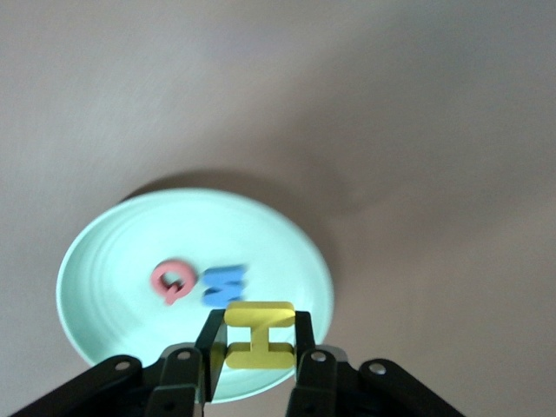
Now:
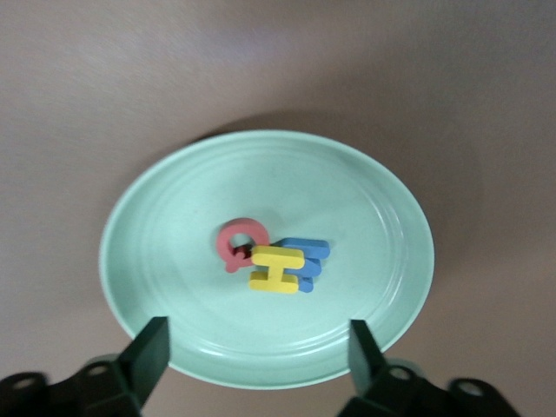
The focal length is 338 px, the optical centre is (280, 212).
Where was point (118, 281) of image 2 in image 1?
[77, 321]
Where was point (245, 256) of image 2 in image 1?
[177, 290]
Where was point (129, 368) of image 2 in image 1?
on the gripper
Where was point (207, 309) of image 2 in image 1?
[159, 338]
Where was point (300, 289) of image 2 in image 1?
hidden
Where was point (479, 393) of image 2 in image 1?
on the gripper
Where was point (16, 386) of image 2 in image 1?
on the gripper
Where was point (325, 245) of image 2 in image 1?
[241, 272]
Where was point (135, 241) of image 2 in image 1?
[86, 287]
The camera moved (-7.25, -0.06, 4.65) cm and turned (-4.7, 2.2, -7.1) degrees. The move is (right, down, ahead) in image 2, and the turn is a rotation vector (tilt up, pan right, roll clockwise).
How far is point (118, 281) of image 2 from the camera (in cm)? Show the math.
Same point in image 1: (77, 321)
Lens distortion: small
Corrected for the turn = (77, 321) rotated by (4.7, -2.2, 7.1) degrees = (53, 267)
Parallax in x = 53 − 118 = -65 px
Pixels from centre = 53 − 280 = -227 px
Depth = (focal length × move right − pixels from centre × move ahead) / parallax = (338 × (-7.25) − (-227) × 4.65) / (-65) = (-2450.5 − (-1055.55)) / (-65) = -1394.95 / (-65) = 21.5 cm
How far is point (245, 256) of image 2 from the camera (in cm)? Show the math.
Same point in image 1: (177, 290)
Lens distortion: small
Corrected for the turn = (177, 290) rotated by (4.7, -2.2, 7.1) degrees = (157, 248)
Parallax in x = 157 − 245 = -88 px
Pixels from centre = 157 − 280 = -123 px
Depth = (focal length × move right − pixels from centre × move ahead) / parallax = (338 × (-7.25) − (-123) × 4.65) / (-88) = (-2450.5 − (-571.95)) / (-88) = -1878.55 / (-88) = 21.3 cm
